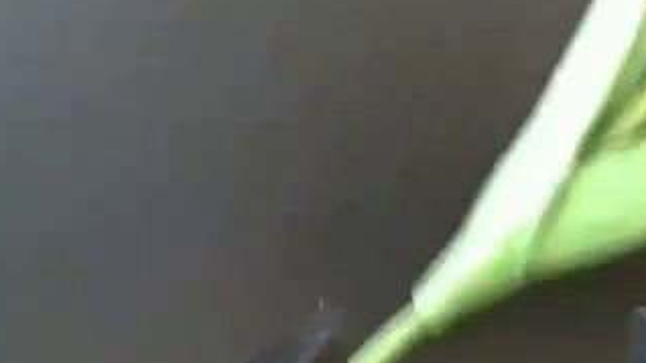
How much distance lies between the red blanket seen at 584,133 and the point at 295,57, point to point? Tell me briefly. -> I don't see any red blanket in this image.
Point to the stem. -> 386,345
